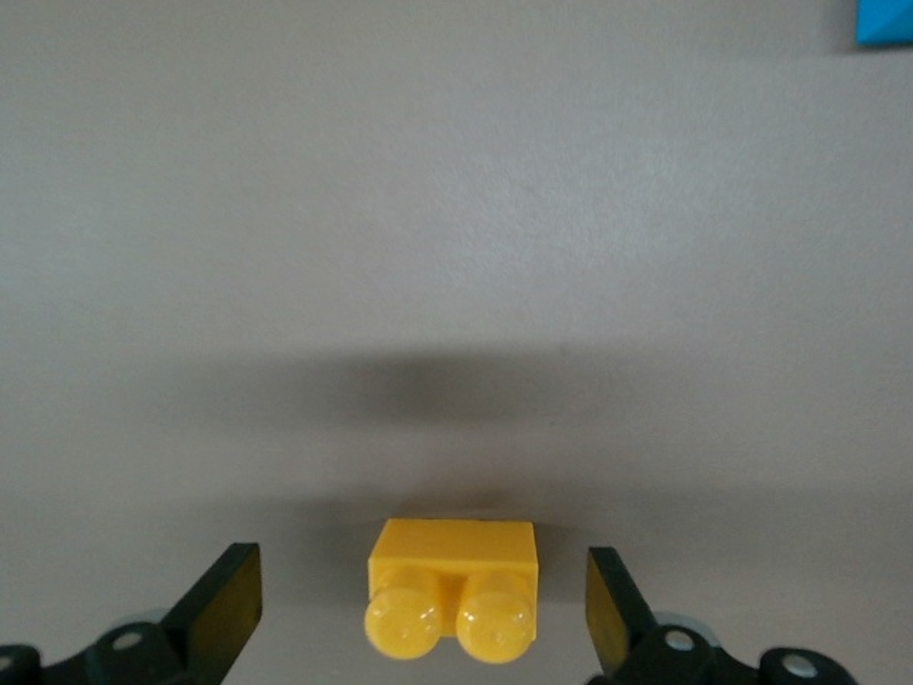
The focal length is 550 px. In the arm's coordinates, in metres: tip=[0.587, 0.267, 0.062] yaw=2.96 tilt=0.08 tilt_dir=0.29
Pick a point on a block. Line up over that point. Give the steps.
Block: at (445, 577)
Spot straight below the gripper: (448, 475)
Offset right in the image ≈ 0.003 m
Offset up in the image ≈ -0.025 m
Image right, in the arm's axes = (cos(yaw), sin(yaw)) = (cos(2.96), sin(2.96)) = (-0.984, 0.181)
Image up, in the arm's axes = (-sin(yaw), cos(yaw)) = (-0.181, -0.984)
Move = offset right × image right + offset up × image up = 0.003 × (-0.984, 0.181) + (-0.025) × (-0.181, -0.984) = (0.002, 0.025) m
Goal = tip + move = (0.587, 0.267) + (0.002, 0.025) = (0.589, 0.292) m
Distance to move = √(0.002² + 0.025²) = 0.025 m
Lined up already (within 0.02 m)? 0.025 ≥ 0.02, so no
